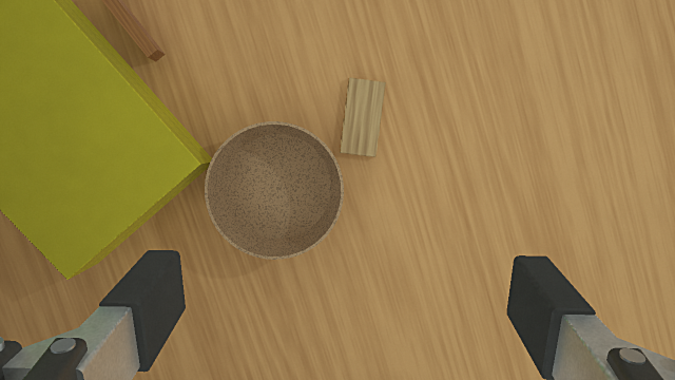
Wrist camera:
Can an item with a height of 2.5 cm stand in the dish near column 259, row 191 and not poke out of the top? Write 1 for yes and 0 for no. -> 1
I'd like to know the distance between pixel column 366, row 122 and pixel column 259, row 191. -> About 11.9 cm.
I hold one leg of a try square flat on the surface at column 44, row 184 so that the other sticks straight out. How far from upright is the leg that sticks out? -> About 0°.
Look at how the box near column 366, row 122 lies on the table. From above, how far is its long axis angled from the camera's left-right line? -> About 83°.
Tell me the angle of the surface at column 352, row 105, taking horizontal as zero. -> About 1°.
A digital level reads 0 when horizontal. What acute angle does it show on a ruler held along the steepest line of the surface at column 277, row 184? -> About 0°.
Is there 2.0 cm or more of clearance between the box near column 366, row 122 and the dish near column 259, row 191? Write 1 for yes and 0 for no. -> 0
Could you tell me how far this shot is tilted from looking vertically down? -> About 6°.
